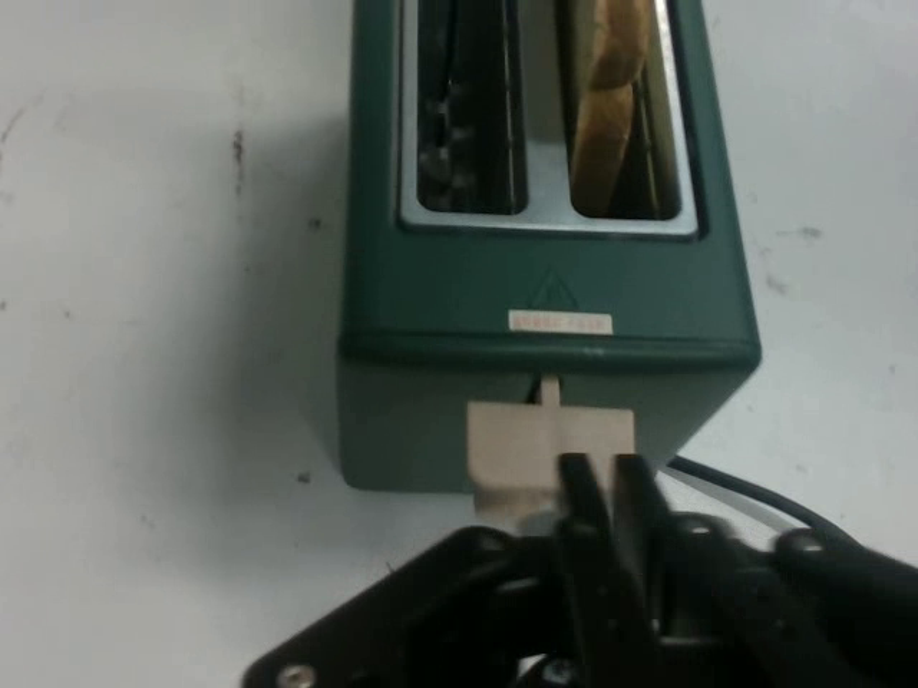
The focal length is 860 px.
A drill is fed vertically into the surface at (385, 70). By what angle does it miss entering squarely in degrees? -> 1°
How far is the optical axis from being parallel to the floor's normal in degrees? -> 25°
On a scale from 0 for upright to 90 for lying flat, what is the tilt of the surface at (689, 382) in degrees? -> 3°
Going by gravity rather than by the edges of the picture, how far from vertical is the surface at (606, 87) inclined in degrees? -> 11°
